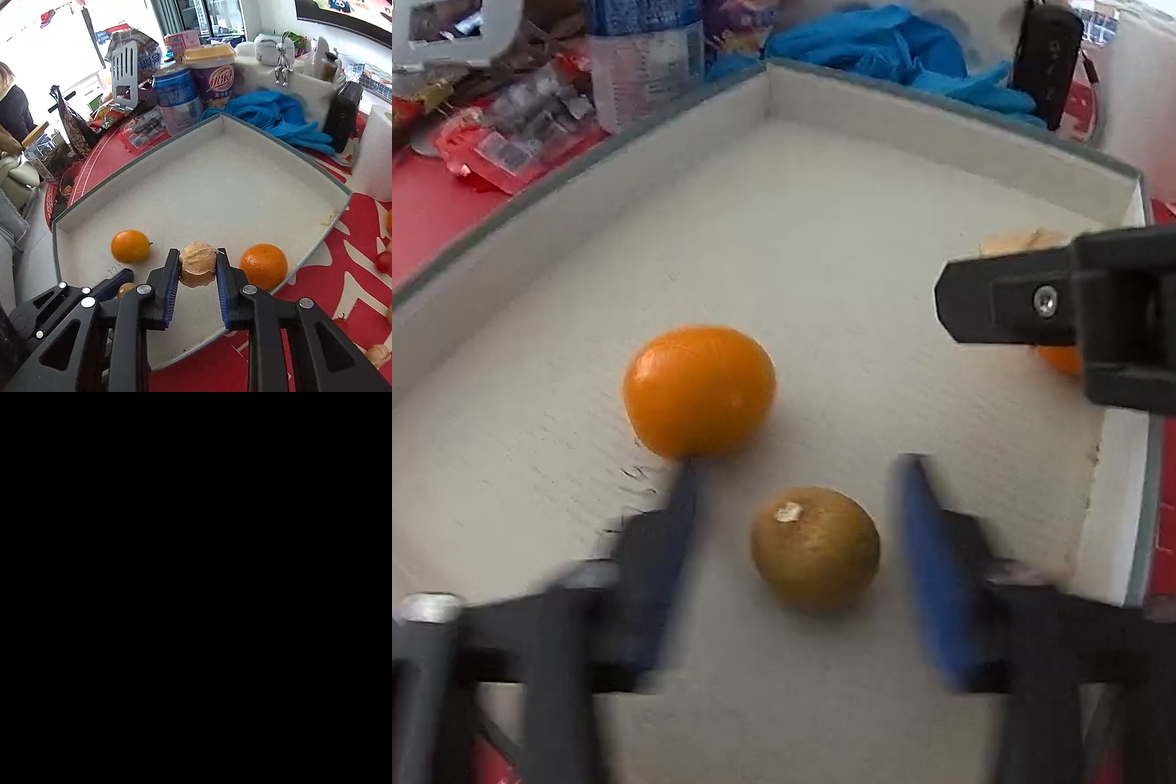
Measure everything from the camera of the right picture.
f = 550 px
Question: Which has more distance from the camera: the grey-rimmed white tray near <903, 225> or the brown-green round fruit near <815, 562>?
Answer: Looks like the grey-rimmed white tray.

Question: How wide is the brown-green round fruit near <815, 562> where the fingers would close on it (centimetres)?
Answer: Around 2.6 centimetres across.

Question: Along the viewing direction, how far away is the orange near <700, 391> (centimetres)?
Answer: It's roughly 12.3 centimetres from the lens.

